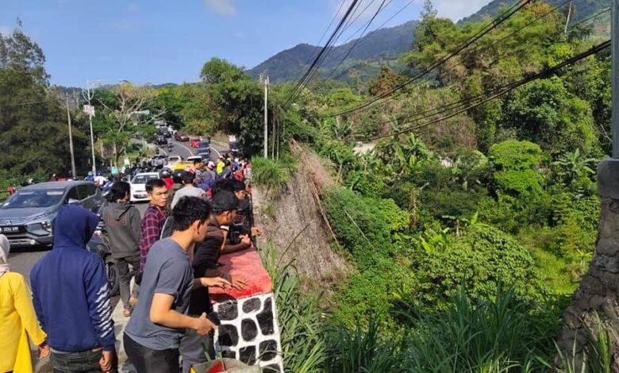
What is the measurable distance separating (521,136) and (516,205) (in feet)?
22.5

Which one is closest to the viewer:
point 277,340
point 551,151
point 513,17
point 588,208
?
point 277,340

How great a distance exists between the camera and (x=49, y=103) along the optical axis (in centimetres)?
3266

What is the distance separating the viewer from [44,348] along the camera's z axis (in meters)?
3.04

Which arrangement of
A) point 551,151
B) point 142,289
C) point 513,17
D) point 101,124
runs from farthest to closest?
1. point 101,124
2. point 513,17
3. point 551,151
4. point 142,289

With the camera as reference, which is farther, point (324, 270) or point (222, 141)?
point (222, 141)

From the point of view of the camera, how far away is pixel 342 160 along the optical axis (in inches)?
745

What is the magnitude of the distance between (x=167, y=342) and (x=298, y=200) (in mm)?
12196

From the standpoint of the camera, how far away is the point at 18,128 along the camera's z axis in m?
30.5

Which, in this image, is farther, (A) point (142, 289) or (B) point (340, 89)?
(B) point (340, 89)

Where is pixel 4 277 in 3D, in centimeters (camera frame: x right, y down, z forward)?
(-194, 58, 297)

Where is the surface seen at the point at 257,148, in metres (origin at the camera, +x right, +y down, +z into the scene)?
(-2.14, -1.55, 19.23)

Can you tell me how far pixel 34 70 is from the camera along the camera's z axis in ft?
123

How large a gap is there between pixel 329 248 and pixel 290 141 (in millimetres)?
5414

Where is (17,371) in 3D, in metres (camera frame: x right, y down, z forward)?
(-1.93, 1.22, 3.09)

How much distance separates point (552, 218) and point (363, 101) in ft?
52.1

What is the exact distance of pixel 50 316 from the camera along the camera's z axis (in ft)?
8.98

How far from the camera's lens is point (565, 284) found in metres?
14.1

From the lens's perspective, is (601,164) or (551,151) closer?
(601,164)

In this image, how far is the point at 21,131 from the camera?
101ft

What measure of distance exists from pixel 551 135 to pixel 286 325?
22.8m

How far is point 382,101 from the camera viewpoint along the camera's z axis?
28.6 m

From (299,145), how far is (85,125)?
28353mm
